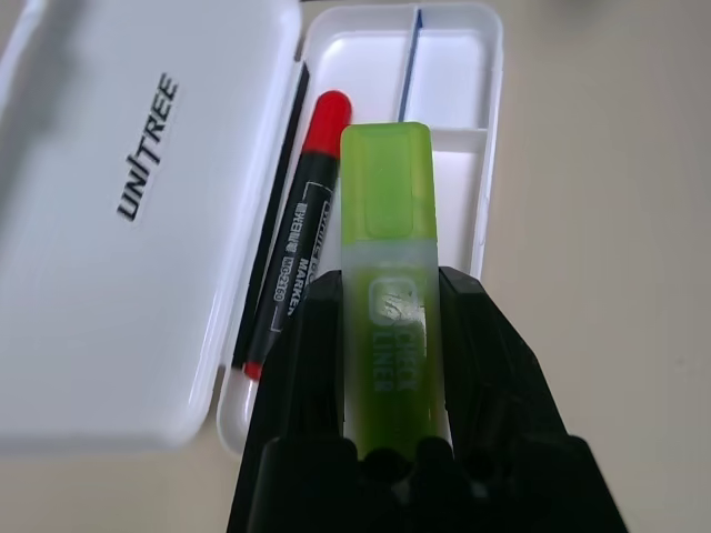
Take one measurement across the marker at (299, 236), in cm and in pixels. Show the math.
True size ≈ 1.8 cm
Opposite edges: (278, 230), (322, 243)
Apparent size = √((322 - 278)² + (243 - 230)²) = 46 px
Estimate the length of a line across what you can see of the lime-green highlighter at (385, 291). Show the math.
True size ≈ 2.2 cm
Opposite edges: (343, 294), (438, 289)
Apparent size = √((438 - 343)² + (294 - 289)²) = 95 px
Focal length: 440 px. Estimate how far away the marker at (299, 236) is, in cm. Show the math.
Distance from the camera = focal length × true size / apparent size = 440 × 1.8 / 46 = 17.2 cm
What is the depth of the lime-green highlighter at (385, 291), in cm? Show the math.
Distance from the camera = focal length × true size / apparent size = 440 × 2.2 / 95 = 10.2 cm
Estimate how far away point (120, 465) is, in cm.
17.0
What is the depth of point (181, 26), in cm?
15.8
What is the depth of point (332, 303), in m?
0.097
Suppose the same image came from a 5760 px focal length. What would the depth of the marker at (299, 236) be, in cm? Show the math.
Distance from the camera = focal length × true size / apparent size = 5760 × 1.8 / 46 = 225.4 cm
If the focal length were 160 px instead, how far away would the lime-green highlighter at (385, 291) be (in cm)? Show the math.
Distance from the camera = focal length × true size / apparent size = 160 × 2.2 / 95 = 3.7 cm
